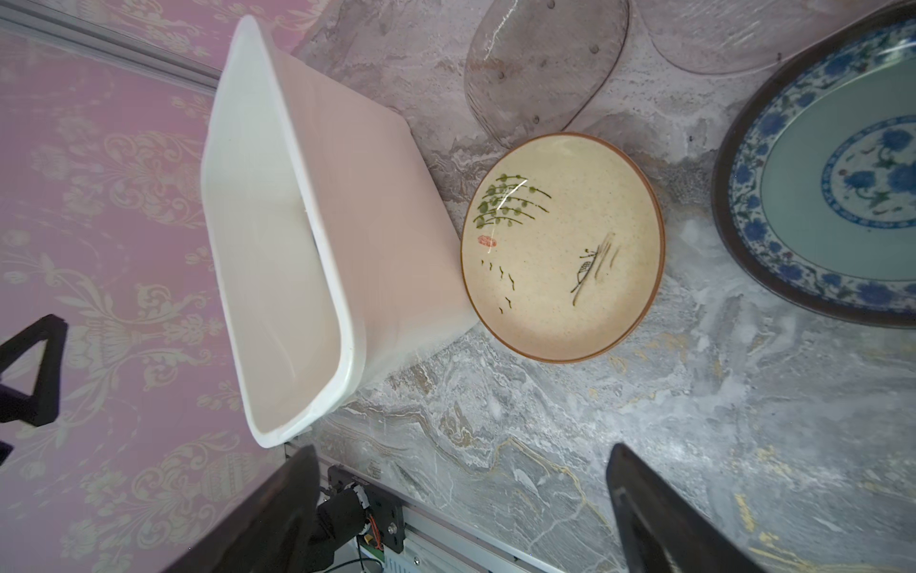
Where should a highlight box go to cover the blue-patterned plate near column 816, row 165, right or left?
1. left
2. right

2

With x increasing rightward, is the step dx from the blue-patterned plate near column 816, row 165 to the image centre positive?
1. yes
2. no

2

